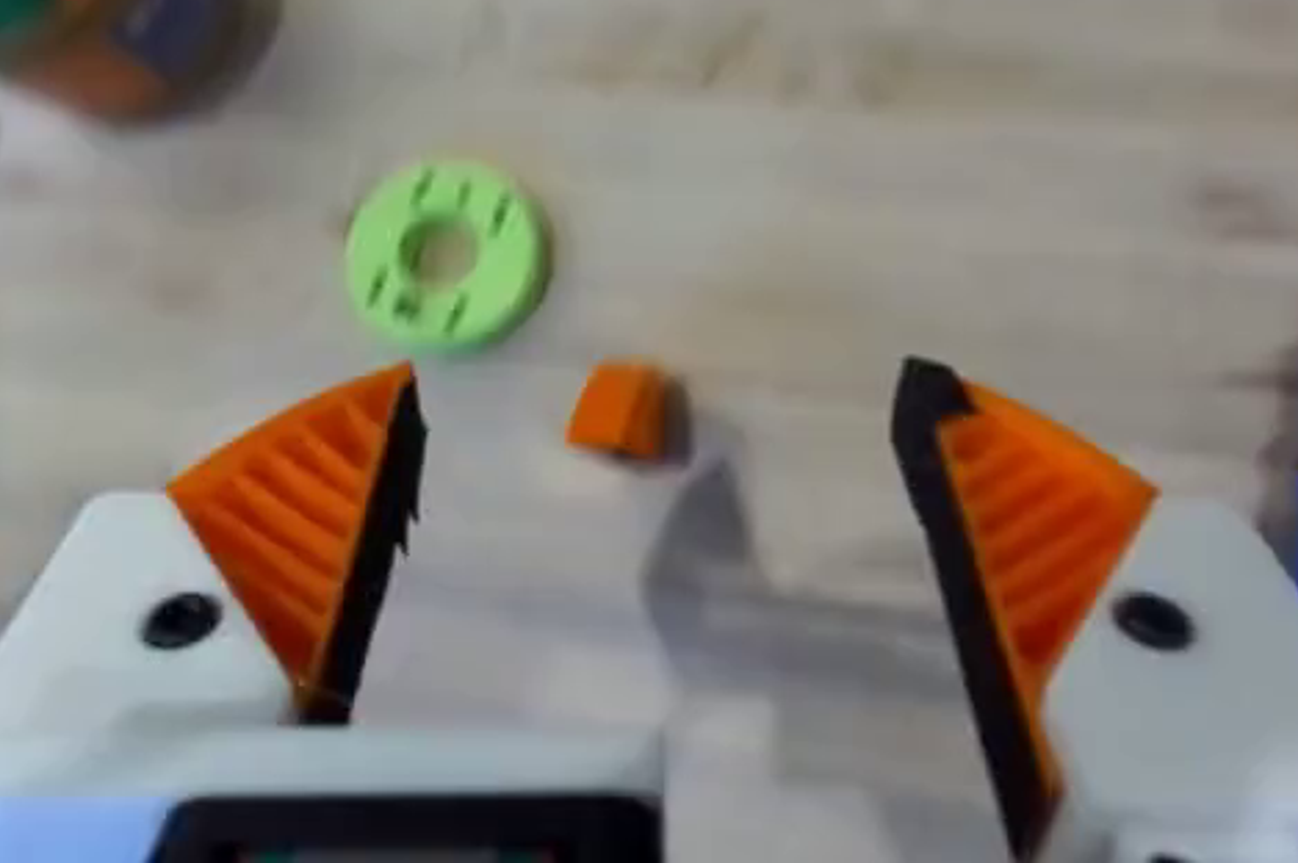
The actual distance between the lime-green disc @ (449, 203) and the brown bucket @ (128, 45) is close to 0.154 m.
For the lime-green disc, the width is 0.090 m.
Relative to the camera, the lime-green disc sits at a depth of 0.446 m.
